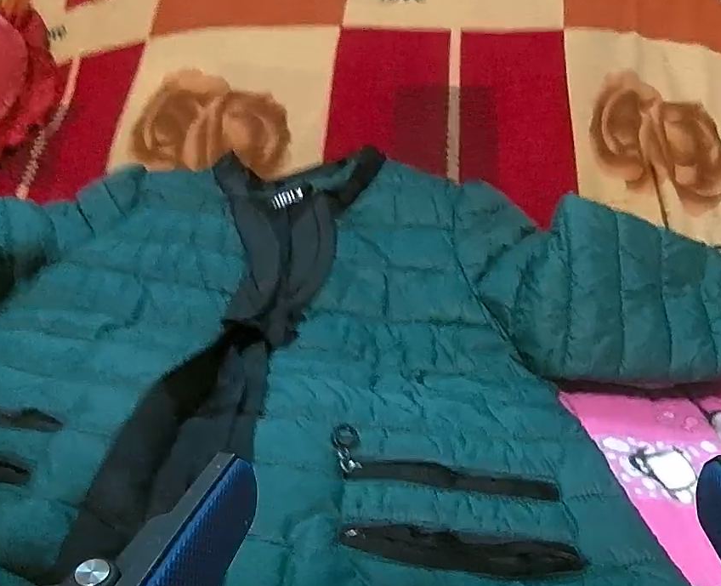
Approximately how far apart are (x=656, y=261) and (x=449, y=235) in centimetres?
18.9

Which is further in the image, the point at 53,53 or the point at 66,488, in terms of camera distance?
the point at 53,53

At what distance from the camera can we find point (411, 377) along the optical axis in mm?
353

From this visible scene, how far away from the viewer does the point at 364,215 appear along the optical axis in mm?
484

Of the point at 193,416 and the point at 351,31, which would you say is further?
the point at 351,31

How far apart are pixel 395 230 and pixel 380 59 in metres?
0.23

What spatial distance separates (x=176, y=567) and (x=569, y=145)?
55.6 cm

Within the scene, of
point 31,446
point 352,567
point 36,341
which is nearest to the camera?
point 352,567

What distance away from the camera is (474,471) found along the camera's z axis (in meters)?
0.26

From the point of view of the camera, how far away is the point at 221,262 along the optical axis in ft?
1.46

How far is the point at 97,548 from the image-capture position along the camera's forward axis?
0.572 ft

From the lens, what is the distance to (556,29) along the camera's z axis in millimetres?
532

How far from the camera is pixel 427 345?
396 mm

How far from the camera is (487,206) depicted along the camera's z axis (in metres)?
0.48

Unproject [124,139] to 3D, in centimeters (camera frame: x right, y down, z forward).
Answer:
(-29.3, -18.2, 57.5)

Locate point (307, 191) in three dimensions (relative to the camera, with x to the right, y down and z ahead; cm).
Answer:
(-5.5, -9.9, 51.5)

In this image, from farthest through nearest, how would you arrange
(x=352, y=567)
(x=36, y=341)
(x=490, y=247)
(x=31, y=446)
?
(x=490, y=247)
(x=36, y=341)
(x=31, y=446)
(x=352, y=567)

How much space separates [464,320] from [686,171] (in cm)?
33.9

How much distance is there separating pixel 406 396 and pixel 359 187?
9.78 inches

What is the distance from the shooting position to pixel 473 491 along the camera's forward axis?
242mm

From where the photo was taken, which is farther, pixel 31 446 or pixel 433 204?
pixel 433 204

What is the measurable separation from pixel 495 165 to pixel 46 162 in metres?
0.56

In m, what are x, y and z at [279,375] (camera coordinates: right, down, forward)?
(-0.052, 0.051, 0.326)
